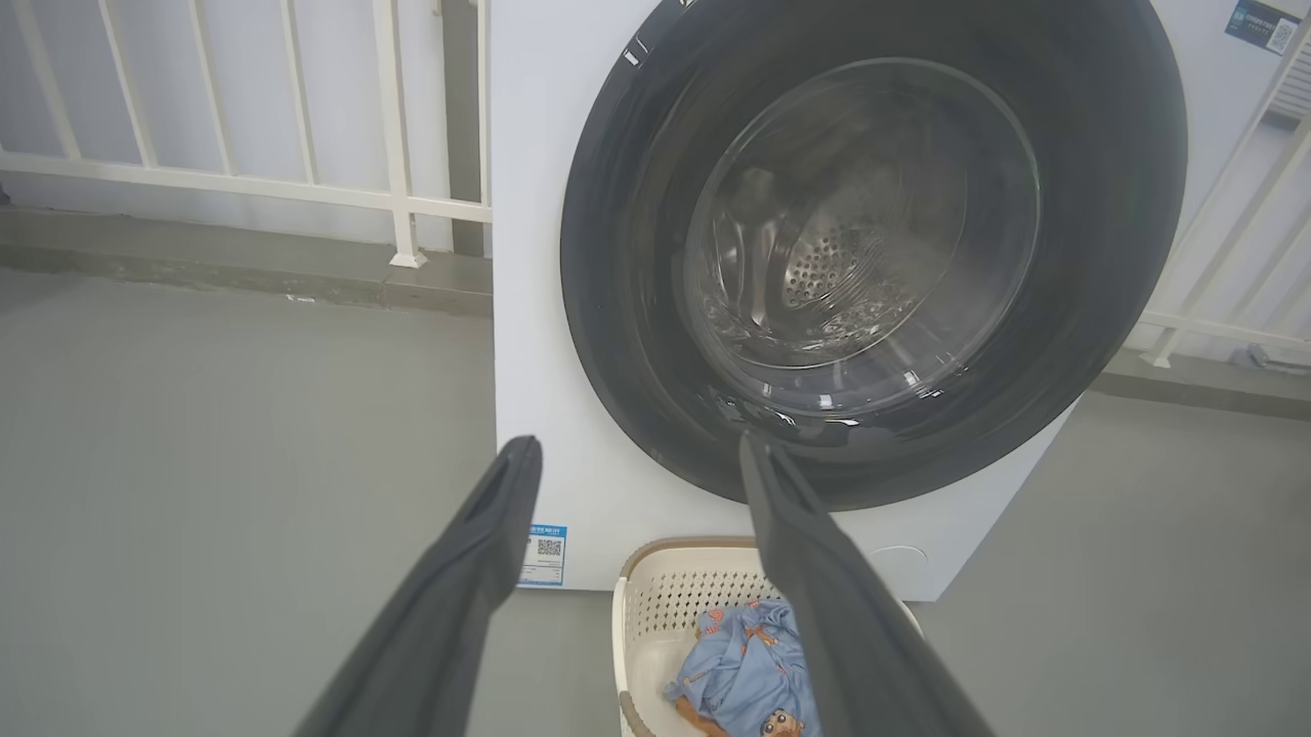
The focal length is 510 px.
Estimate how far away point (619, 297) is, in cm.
38.1
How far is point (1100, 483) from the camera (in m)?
1.006
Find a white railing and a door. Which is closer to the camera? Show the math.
White railing: pixel (256, 184), depth ~ 91.6 cm
Door: pixel (635, 306), depth ~ 39.0 cm
Comparison: 39.0 < 91.6
Closer to the camera: door
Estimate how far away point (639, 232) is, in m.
0.363
